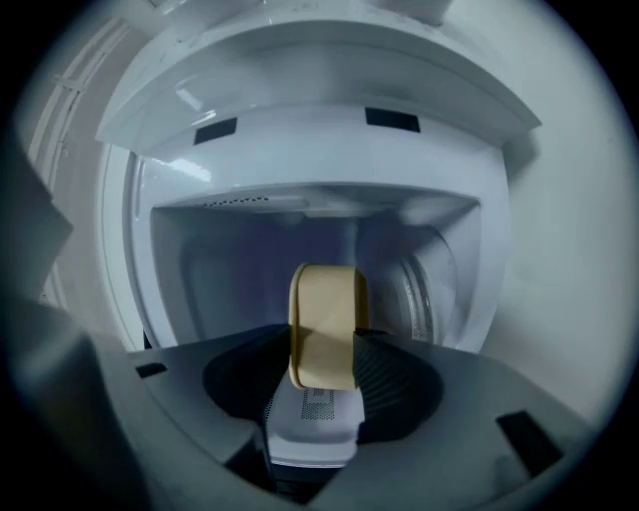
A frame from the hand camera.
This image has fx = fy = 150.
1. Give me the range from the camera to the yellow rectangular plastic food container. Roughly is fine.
Close to 4 inches.
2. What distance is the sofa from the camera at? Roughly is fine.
This image doesn't seem to have a sofa in it.
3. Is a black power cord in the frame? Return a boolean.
false
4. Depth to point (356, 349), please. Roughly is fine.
Maybe 3 inches.
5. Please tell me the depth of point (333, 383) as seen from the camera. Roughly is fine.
Depth: 3 inches.
